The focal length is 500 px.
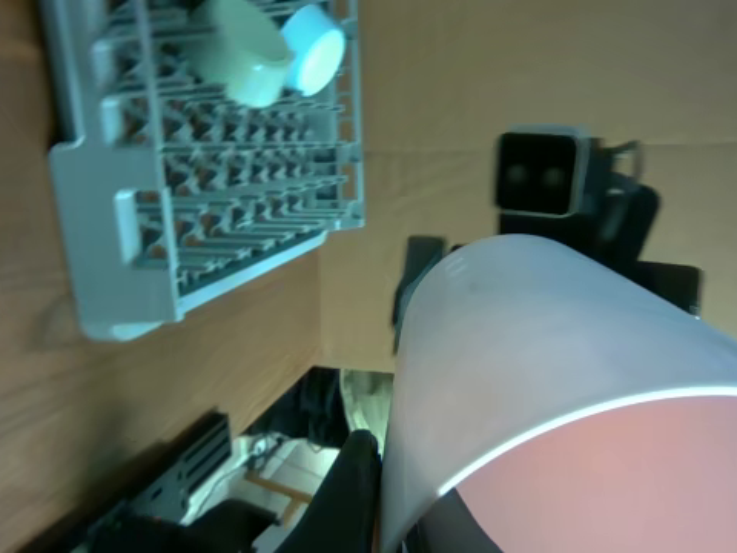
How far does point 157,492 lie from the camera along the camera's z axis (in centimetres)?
51.6

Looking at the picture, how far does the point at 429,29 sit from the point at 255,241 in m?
0.438

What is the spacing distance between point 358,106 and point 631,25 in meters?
0.417

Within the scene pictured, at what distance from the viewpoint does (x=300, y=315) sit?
0.882m

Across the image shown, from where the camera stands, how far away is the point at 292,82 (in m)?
0.654

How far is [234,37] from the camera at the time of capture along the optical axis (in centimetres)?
47.7

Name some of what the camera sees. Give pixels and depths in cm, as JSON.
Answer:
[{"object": "light-blue bowl", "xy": [313, 43], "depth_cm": 62.3}]

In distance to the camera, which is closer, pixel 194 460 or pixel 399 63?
pixel 194 460

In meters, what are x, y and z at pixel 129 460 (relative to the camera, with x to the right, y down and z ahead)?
(-0.241, 0.186, 0.509)

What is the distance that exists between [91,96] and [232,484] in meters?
2.285

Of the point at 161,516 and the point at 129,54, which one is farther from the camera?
the point at 161,516

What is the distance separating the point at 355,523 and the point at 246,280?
611 mm

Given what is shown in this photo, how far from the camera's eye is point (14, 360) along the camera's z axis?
1.276ft

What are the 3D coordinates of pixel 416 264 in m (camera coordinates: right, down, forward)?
(0.023, -0.005, 0.236)

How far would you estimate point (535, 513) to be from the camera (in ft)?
0.358

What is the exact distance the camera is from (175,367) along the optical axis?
1.866 feet

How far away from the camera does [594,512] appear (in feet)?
0.347

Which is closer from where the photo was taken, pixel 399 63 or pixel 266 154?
pixel 266 154
